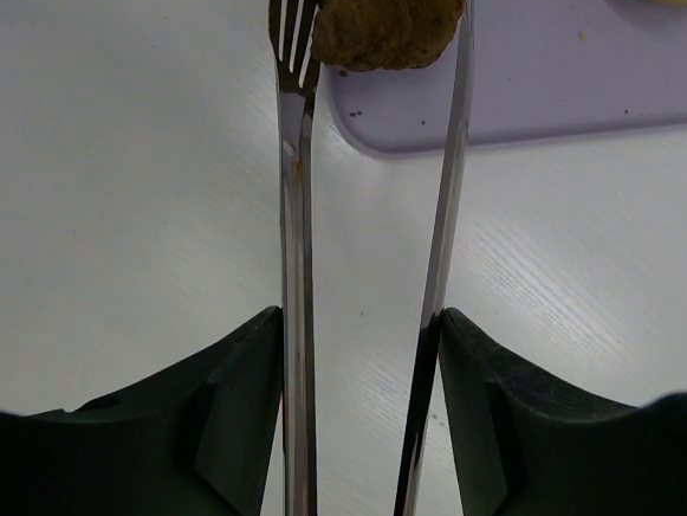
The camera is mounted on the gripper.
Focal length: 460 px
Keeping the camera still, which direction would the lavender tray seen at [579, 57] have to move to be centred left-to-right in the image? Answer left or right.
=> left
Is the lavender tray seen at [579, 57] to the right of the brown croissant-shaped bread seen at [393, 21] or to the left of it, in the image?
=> right
